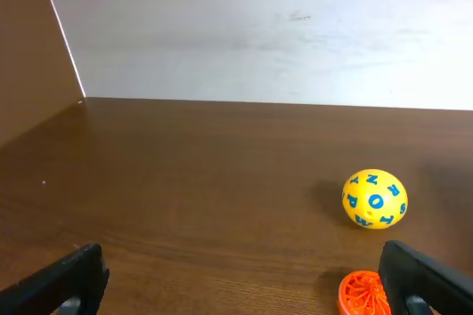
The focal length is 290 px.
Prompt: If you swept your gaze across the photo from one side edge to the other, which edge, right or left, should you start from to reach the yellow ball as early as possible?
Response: right

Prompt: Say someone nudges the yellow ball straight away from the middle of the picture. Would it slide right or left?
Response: right

